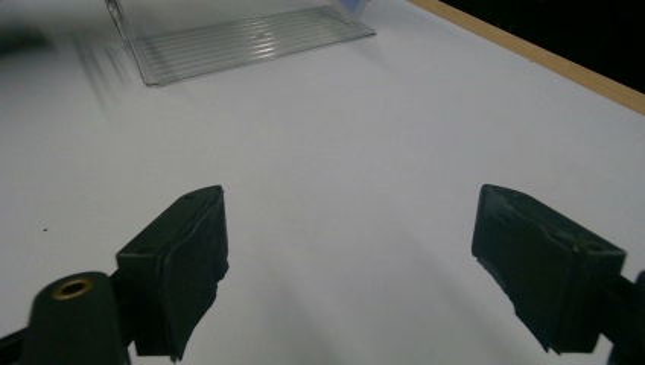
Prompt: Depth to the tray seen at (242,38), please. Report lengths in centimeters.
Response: 34.5 centimeters.

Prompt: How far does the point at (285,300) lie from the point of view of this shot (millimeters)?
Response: 164 millimeters.

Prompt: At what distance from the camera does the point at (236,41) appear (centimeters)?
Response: 33.9 centimeters.

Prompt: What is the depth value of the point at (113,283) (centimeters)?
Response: 6.3 centimeters.

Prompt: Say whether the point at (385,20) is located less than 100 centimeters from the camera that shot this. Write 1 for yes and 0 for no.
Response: 1

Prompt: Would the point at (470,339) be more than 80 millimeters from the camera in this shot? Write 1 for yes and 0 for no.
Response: 1

